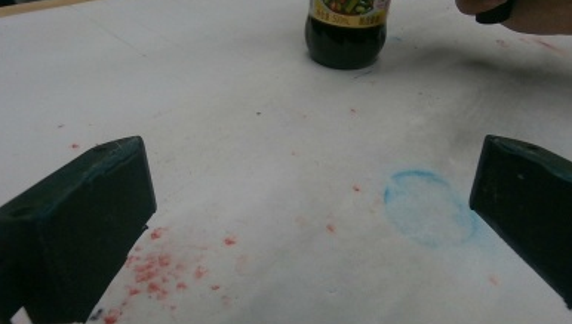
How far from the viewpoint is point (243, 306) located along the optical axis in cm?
15.4

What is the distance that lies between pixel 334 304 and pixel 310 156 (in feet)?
0.349

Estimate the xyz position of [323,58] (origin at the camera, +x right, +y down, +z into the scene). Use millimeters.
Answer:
(37, -101, 314)

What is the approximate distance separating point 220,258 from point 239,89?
0.160 m

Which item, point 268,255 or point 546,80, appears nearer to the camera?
point 268,255

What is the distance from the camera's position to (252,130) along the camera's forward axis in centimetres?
24.7

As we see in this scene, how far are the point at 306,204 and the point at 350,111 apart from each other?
10.9 centimetres

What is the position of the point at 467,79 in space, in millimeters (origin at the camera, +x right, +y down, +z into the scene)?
(187, -86, 325)

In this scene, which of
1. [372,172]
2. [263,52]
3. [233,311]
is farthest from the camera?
[263,52]

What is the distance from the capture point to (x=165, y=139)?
0.230 m

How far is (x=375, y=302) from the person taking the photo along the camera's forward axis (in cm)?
16.2

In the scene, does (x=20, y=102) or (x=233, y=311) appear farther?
(x=20, y=102)

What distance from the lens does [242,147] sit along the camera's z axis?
0.765 feet

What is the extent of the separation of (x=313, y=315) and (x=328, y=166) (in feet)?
0.340

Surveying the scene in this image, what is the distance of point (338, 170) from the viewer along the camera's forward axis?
0.225 m

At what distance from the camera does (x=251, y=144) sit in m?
0.237

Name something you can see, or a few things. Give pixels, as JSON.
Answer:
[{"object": "faint blue ring", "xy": [430, 207]}]

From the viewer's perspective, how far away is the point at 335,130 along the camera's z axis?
0.837 ft
